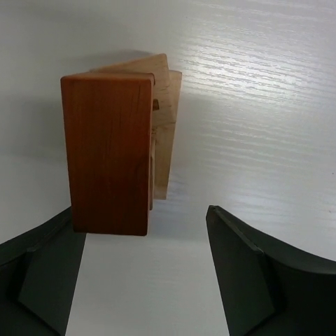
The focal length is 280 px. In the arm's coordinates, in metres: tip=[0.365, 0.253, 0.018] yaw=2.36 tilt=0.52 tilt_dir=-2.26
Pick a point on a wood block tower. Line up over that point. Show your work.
Wood block tower: at (124, 140)
Going straight down, the gripper lands at: (146, 196)
Gap right in the image ≈ -0.004 m
Gap up in the image ≈ 0.048 m
Image right, in the arm's axes = (cos(yaw), sin(yaw)) = (cos(2.36), sin(2.36)) = (-0.710, 0.704)
Image up, in the arm's axes = (-sin(yaw), cos(yaw)) = (-0.704, -0.710)
Move = gap right × image right + gap up × image up = -0.004 × (-0.710, 0.704) + 0.048 × (-0.704, -0.710) = (-0.031, -0.037) m
Goal = tip + move = (0.365, 0.253) + (-0.031, -0.037) = (0.334, 0.216) m
Distance to move = √((-0.031)² + (-0.037)²) = 0.048 m
Lined up already (within 0.02 m)? 0.048 ≥ 0.02, so no
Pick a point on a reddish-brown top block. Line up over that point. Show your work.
Reddish-brown top block: at (106, 154)
Going straight down, the gripper lands at: (146, 196)
Gap right in the image ≈ -0.010 m
Gap up in the image ≈ 0.043 m
Image right, in the arm's axes = (cos(yaw), sin(yaw)) = (cos(2.36), sin(2.36)) = (-0.710, 0.704)
Image up, in the arm's axes = (-sin(yaw), cos(yaw)) = (-0.704, -0.710)
Move = gap right × image right + gap up × image up = -0.010 × (-0.710, 0.704) + 0.043 × (-0.704, -0.710) = (-0.023, -0.038) m
Goal = tip + move = (0.365, 0.253) + (-0.023, -0.038) = (0.342, 0.215) m
Distance to move = √((-0.023)² + (-0.038)²) = 0.044 m
Lined up already (within 0.02 m)? 0.044 ≥ 0.02, so no
